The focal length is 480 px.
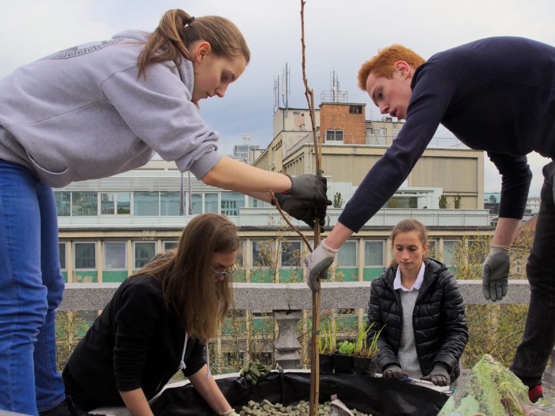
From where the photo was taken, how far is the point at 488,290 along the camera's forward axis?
2231 mm

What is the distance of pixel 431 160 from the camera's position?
124 feet

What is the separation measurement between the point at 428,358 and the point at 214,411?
4.01ft

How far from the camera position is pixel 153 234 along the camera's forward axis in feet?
77.6

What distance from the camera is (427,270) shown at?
9.18ft

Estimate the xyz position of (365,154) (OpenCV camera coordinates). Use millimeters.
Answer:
(6338, -3863, 34494)

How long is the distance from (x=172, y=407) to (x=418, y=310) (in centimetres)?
141

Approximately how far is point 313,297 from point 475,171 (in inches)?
1580

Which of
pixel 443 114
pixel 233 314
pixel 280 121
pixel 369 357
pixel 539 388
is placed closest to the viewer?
pixel 443 114

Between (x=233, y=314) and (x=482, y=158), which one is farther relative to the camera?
(x=482, y=158)

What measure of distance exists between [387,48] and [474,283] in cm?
221

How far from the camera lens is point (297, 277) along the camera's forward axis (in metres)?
6.94

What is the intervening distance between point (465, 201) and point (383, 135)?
8601mm

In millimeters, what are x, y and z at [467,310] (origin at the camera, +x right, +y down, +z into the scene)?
(2634, 1426, 6596)

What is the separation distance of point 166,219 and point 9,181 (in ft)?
77.2

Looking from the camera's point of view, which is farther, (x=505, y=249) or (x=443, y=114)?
(x=505, y=249)

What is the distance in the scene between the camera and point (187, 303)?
1.90 metres

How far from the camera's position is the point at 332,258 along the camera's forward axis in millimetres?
1584

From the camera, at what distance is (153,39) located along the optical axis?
1.56m

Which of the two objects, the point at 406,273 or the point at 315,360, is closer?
the point at 315,360

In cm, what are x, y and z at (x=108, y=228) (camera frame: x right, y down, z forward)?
(-836, 101, 2405)

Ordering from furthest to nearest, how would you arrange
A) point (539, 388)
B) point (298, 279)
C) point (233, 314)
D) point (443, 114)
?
point (298, 279)
point (233, 314)
point (539, 388)
point (443, 114)

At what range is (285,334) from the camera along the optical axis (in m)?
3.21
